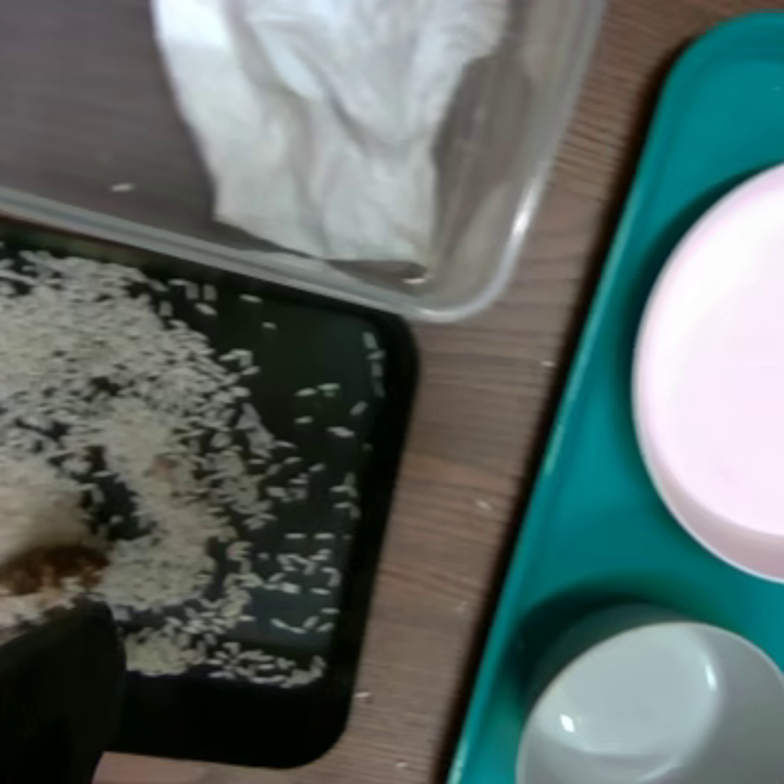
Say whether the arm needs to shift left or right to align with the black tray seen at (197,717).
A. right B. left
Answer:
B.
Could you tell me the side and height adjustment to line the gripper up with the teal tray seen at (782,90)?
A. right: 13.8 centimetres / up: 5.6 centimetres B. left: 13.8 centimetres / up: 5.6 centimetres C. right: 13.8 centimetres / down: 5.6 centimetres D. left: 13.8 centimetres / down: 5.6 centimetres
Answer:
A.
How far in front of the end effector tip, along its axis, is the teal tray seen at (782,90)?
A. 26.1 centimetres B. 13.5 centimetres
Answer:
A.
Which direction, up or down in its own view, must the hand go to point right at the black tray seen at (197,717)?
A. down B. up
Answer:
A.
remaining TCP advance to the black tray seen at (197,717)?
A. 14.2 centimetres B. 25.1 centimetres C. 78.9 centimetres D. 44.5 centimetres
Answer:
A.
